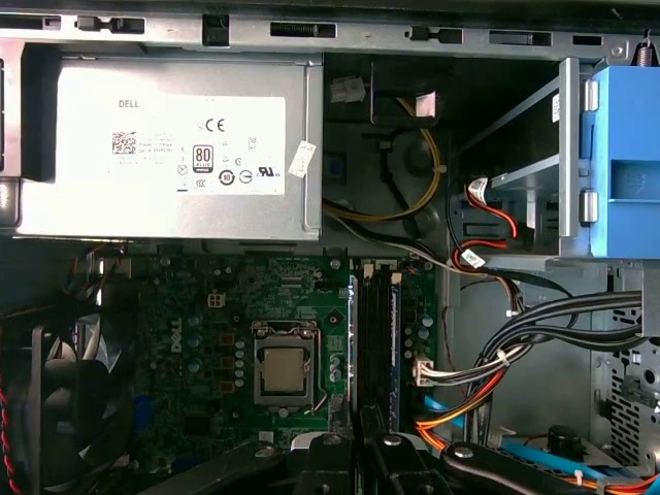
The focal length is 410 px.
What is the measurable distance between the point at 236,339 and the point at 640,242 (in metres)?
0.259

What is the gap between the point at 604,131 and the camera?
0.559ft

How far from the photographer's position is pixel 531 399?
34.3 centimetres

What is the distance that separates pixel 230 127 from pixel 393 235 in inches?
7.10

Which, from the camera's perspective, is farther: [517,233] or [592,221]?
[517,233]

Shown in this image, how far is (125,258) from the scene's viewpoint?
0.288m

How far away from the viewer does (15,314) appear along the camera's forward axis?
18.3 cm

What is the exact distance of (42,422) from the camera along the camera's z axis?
6.89 inches

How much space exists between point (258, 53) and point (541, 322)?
232 millimetres

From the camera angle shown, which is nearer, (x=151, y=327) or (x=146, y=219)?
(x=146, y=219)

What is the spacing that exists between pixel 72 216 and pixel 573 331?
0.890 feet

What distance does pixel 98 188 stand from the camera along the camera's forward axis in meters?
0.174

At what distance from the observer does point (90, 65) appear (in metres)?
0.173

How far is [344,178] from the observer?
0.330m

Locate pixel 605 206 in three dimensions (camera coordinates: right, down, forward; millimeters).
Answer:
(116, -19, 169)

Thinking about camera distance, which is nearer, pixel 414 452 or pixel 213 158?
pixel 414 452

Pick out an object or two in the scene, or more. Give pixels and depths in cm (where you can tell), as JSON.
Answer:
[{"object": "ram", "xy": [356, 341]}, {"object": "power supply", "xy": [166, 144], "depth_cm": 17.5}, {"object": "processor socket", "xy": [281, 372], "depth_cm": 31.2}]

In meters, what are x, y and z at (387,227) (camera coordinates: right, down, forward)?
(0.047, -0.020, 0.326)
